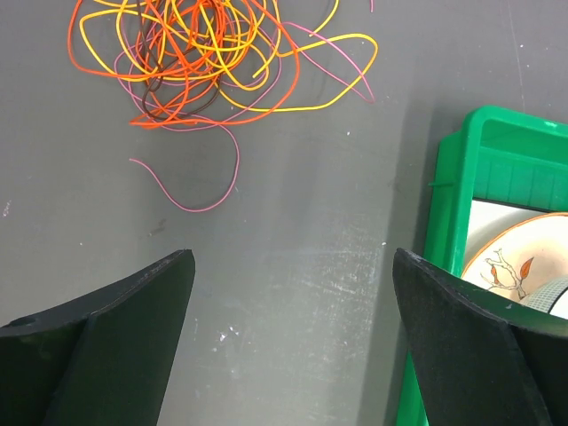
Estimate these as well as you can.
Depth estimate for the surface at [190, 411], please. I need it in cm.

Maybe 29.4 centimetres.

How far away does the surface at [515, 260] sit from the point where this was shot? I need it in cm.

Roughly 31.7 centimetres.

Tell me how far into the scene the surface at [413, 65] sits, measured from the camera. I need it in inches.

12.7 inches or so.

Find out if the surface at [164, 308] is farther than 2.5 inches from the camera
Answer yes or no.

Yes

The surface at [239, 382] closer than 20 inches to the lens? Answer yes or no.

Yes

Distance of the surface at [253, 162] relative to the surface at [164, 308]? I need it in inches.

About 7.7 inches.

